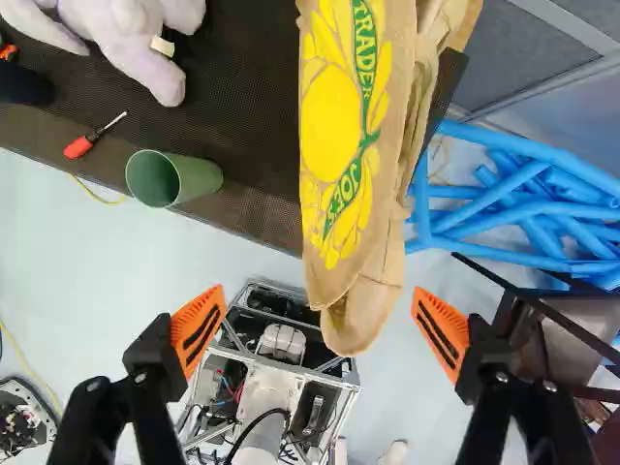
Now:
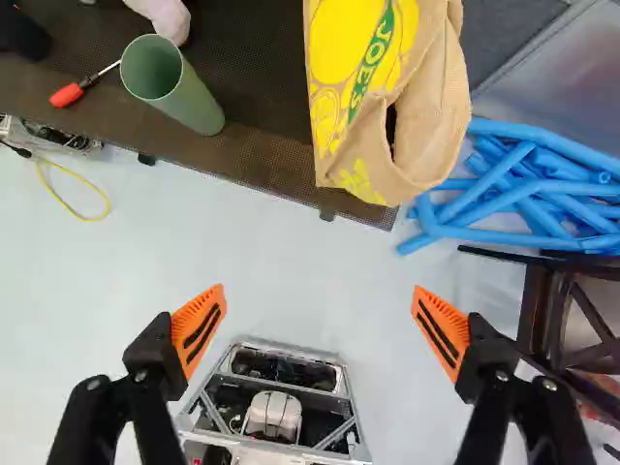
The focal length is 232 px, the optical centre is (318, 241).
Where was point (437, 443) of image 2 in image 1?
[406, 406]
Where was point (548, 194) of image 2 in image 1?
[551, 214]
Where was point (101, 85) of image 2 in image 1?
[106, 138]
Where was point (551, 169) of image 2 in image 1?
[562, 188]
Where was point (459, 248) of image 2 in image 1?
[453, 254]
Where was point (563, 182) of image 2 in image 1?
[569, 205]
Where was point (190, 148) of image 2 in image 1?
[193, 202]
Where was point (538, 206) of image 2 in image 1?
[538, 226]
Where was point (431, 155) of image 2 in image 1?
[368, 317]
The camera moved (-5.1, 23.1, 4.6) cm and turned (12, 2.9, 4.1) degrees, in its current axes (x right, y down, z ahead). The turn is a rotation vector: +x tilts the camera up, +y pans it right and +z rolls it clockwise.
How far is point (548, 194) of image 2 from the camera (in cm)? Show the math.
Same point in image 1: (551, 214)
Lens distortion: small
With the camera's turn undone = (551, 214) rotated by (-12, -2.9, -4.1) degrees = (526, 248)
Disparity in y = 248 - 194 = 54 px
Pixels from centre = 248 - 241 = 7 px
Depth = (focal length * move down - pixels from centre * move ahead) / disparity = (232 * 23.1 - 7 * 4.6) / 54 = (5359.2 - 32.2) / 54 = 5327 / 54 = 98.6 cm
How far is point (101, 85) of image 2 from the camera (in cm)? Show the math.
Same point in image 1: (106, 138)
Lens distortion: too large to triangulate
Depth ~ 45.5 cm
